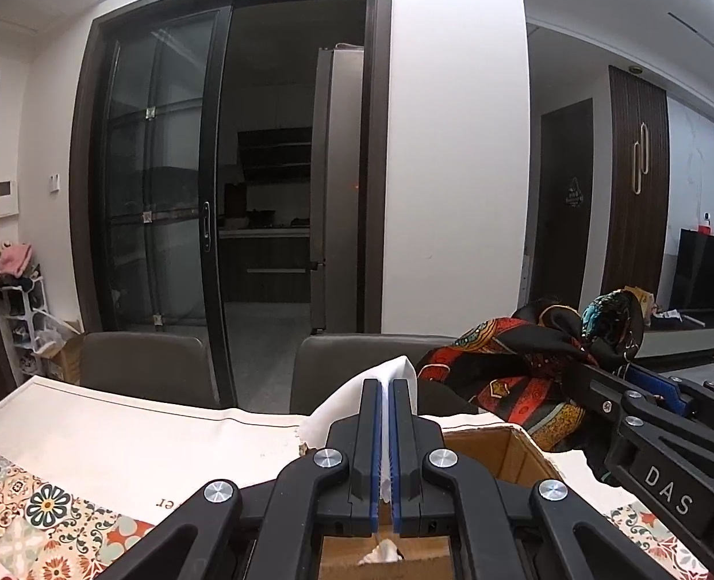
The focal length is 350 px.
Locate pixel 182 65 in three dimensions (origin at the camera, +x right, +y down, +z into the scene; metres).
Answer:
(-0.838, -1.047, 1.267)

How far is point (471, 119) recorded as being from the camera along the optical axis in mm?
1234

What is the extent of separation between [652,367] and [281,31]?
12.098 feet

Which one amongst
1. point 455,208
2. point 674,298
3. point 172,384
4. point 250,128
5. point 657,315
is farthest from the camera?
point 250,128

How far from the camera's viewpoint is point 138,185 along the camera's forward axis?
4.657ft

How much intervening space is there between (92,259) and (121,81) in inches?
36.70

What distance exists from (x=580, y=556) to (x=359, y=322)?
1.489 m

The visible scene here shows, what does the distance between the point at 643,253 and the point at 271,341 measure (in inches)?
118.91

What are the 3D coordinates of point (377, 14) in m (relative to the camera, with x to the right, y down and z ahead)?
(0.057, -1.129, 1.122)

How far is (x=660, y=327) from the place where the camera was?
6.103 feet

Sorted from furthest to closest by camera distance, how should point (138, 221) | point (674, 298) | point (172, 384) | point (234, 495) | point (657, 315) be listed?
1. point (674, 298)
2. point (657, 315)
3. point (138, 221)
4. point (172, 384)
5. point (234, 495)

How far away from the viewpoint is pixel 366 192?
1.340 m

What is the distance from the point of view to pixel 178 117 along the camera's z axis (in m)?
1.336

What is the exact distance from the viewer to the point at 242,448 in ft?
1.711

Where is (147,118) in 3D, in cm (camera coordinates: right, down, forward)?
(-101.6, -82.0, 133.1)

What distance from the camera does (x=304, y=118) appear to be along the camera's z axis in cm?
316.2

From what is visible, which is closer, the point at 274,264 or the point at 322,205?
the point at 322,205

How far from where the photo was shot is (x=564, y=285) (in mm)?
2751

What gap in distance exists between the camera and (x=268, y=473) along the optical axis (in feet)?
1.534

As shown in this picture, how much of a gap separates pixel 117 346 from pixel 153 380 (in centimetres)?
12.5

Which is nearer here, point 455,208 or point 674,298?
point 455,208

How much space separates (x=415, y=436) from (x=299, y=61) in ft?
11.175

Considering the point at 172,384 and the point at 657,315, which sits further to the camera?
the point at 657,315
